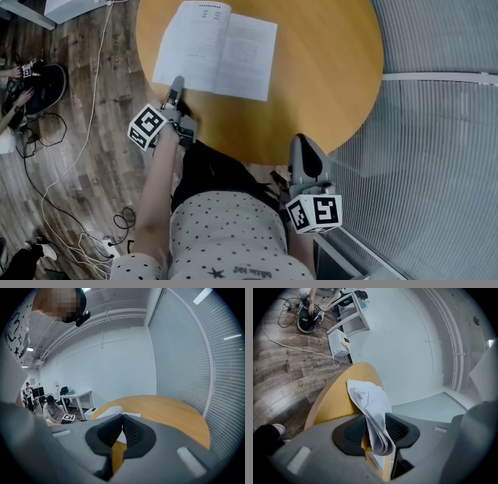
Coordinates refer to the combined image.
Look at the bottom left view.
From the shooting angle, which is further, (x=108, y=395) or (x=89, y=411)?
(x=108, y=395)

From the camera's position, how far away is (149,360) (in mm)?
1417

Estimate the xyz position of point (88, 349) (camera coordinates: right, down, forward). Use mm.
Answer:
(-1137, -1186, 1520)

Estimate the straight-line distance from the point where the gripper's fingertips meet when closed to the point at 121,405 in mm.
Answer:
559

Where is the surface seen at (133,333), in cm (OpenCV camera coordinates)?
(29.5, -155.1, 134.0)

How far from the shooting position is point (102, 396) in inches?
67.29

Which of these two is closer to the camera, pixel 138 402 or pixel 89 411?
pixel 138 402

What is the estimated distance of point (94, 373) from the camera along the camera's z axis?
1.622 m

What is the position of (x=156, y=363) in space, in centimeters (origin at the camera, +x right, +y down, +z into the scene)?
(73.7, -50.1, 114.3)

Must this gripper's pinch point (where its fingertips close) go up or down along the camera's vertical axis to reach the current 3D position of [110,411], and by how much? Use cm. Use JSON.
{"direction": "down", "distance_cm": 14.9}

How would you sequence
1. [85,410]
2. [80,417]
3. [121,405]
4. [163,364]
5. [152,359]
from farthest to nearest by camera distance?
1. [85,410]
2. [80,417]
3. [152,359]
4. [163,364]
5. [121,405]

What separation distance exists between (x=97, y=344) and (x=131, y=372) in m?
1.404

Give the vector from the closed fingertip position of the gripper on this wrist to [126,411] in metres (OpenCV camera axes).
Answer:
(0.040, 0.184, 0.405)

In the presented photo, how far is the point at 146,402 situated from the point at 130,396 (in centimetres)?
30.0

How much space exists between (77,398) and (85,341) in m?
1.887

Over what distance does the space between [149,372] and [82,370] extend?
2.060 metres

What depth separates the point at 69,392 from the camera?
1.319m

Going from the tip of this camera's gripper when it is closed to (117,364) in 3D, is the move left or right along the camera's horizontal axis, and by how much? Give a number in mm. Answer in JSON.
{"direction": "left", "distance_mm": 148}

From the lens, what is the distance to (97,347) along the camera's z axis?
1491 millimetres

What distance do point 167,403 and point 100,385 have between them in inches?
64.39

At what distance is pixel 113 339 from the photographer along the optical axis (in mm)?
1420

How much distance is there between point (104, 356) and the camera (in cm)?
152.2

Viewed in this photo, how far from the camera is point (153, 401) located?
2.104 ft

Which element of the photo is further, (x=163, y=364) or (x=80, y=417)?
(x=80, y=417)

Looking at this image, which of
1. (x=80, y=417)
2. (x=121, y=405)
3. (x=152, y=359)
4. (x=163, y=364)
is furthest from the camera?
(x=80, y=417)

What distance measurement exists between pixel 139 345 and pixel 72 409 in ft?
11.166

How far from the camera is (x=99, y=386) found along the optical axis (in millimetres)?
1670
